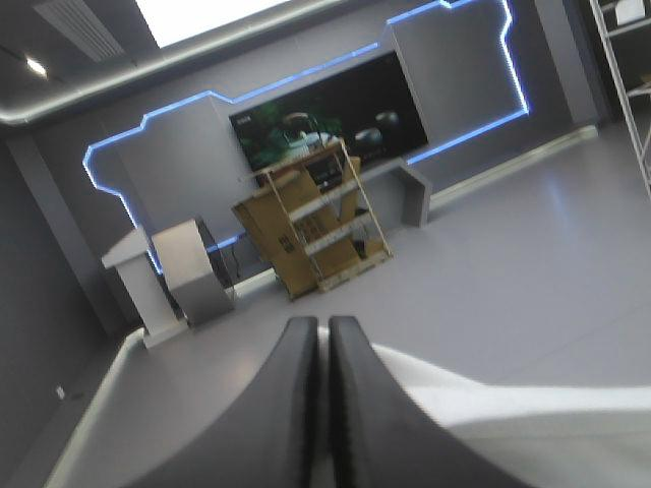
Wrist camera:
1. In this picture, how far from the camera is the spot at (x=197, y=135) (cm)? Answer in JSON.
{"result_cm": 457.5}
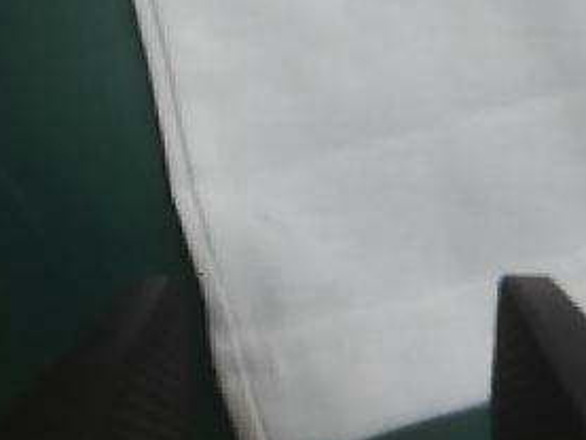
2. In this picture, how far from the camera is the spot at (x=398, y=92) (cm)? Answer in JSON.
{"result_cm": 19.0}
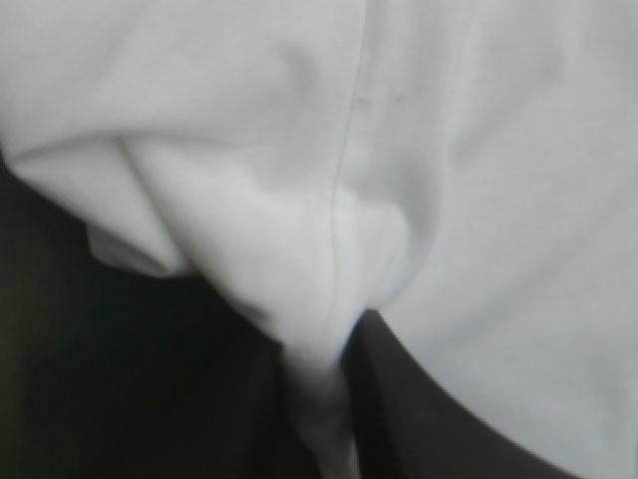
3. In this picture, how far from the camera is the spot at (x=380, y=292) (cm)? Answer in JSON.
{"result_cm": 12.1}
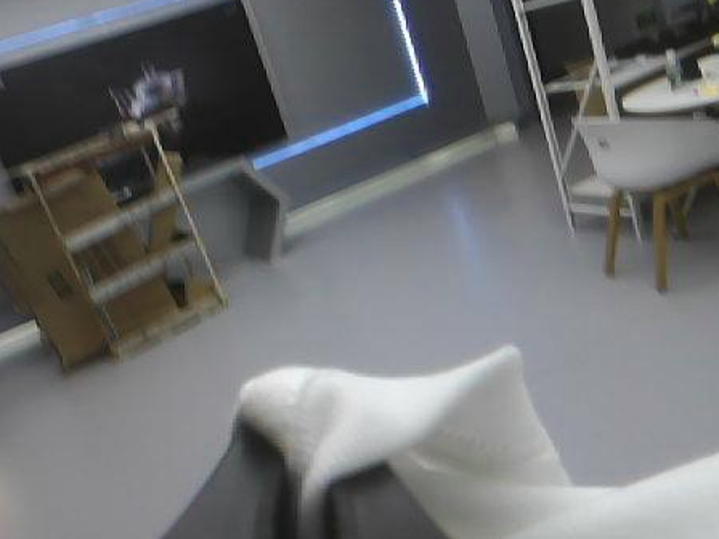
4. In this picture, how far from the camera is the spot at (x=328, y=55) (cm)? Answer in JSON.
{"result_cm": 519.1}
